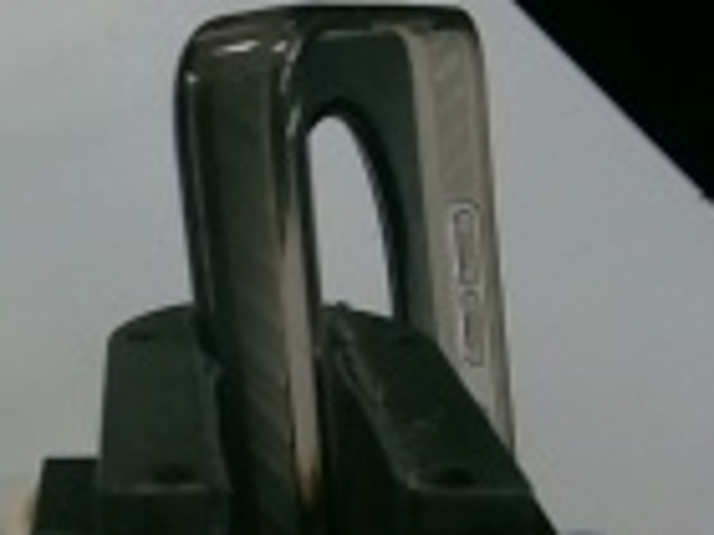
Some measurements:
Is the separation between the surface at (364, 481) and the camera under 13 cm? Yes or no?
Yes.

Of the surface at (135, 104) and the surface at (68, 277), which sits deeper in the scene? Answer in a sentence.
Of the surface at (135, 104) and the surface at (68, 277), the one with the larger depth is the surface at (135, 104).

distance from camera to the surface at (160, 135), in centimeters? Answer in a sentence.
The distance between the camera and the surface at (160, 135) comes out to 33.0 cm.

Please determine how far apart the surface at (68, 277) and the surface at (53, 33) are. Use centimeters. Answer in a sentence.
The Euclidean distance from the surface at (68, 277) to the surface at (53, 33) measures 9.4 cm.

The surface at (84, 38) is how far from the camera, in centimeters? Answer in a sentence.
The surface at (84, 38) appears at a camera distance of 34.0 cm.

